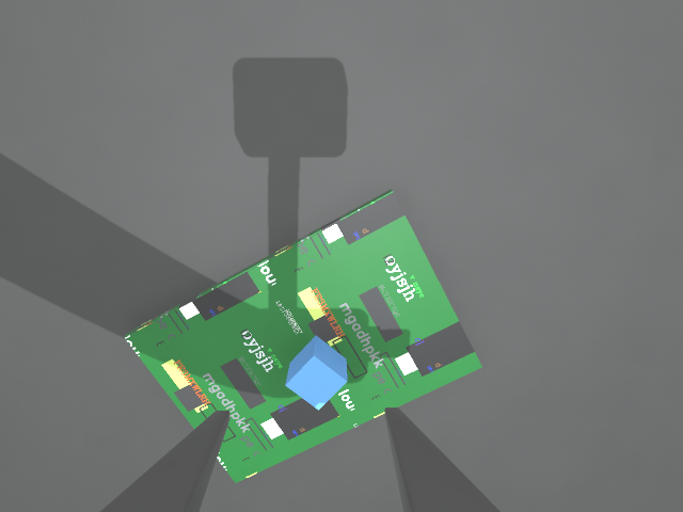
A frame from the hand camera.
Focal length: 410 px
> Are the camera and the point at (335, 139) separated by more than 42 centimetres? Write 1 for yes and 0 for no.
0
> Looking at this photo, what's the depth of the point at (334, 283)? No need to be exact.
Roughly 27 centimetres
> How far away does the book near (292, 302) sit from the point where this was shot? No need to be exact.
Roughly 27 centimetres
> the depth at the point at (217, 218)? No need to be exact.
Roughly 27 centimetres
> what is distance of the point at (134, 433) to the camera
No need to be exact.
Roughly 31 centimetres
